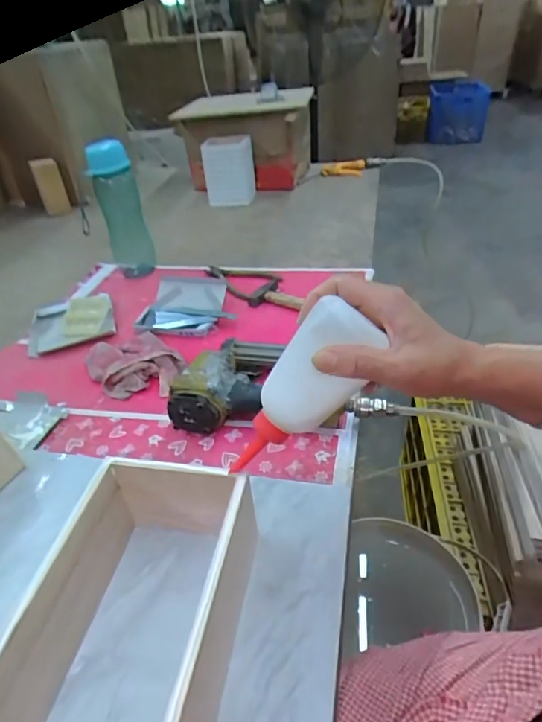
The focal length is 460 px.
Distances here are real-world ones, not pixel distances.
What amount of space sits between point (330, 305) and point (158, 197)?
1190 millimetres

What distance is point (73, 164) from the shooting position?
130.4cm

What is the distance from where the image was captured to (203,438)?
534 mm

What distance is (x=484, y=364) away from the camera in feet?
1.08

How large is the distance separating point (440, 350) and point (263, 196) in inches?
40.74

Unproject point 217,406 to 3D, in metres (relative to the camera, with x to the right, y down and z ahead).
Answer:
(-0.061, 0.051, 0.515)

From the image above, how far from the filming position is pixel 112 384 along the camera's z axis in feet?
2.05

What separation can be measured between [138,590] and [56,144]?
1.26m

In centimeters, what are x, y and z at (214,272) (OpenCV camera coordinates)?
(-10.8, -17.2, 88.5)

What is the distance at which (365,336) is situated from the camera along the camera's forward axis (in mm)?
323

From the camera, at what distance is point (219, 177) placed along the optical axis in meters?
1.17

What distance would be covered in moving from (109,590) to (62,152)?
1255 mm

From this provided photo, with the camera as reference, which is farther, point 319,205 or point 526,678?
point 319,205

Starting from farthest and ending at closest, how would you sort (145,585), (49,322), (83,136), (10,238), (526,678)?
(83,136) → (10,238) → (49,322) → (145,585) → (526,678)

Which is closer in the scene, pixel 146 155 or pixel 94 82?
pixel 94 82

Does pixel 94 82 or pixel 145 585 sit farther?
pixel 94 82

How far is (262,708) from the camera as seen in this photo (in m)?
0.31

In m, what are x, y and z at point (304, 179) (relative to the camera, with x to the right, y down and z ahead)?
(0.095, -0.521, 1.318)

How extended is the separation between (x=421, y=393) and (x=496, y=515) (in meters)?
0.47

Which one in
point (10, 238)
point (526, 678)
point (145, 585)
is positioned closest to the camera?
point (526, 678)

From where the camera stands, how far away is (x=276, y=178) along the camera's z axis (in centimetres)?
127.4

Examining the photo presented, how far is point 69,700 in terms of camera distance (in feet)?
1.07

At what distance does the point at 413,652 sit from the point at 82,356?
0.57 m
